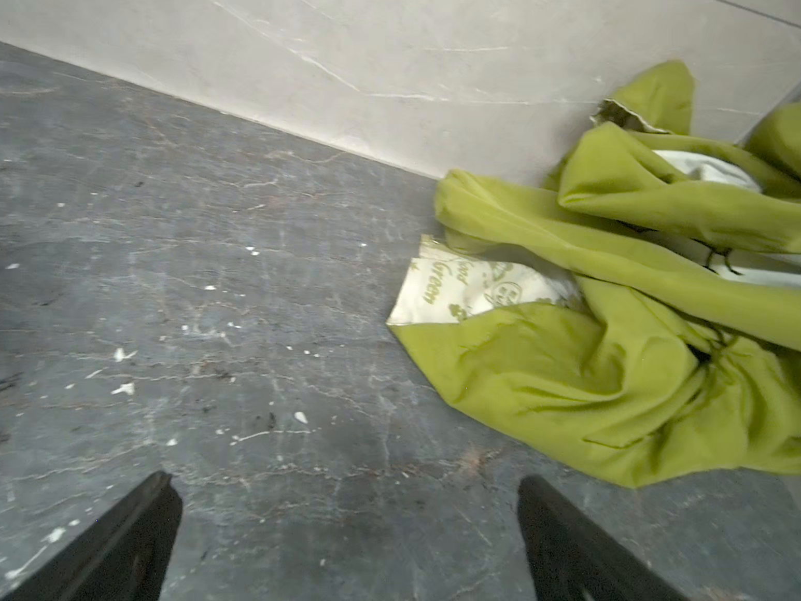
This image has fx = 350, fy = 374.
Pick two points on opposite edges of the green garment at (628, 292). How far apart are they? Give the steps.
Real size ≈ 33.0 cm
Edges: (628, 86), (628, 486)
Apparent size = 486 - 86 = 400 px
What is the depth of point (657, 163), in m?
0.266
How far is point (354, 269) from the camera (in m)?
0.325
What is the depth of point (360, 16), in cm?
39.1
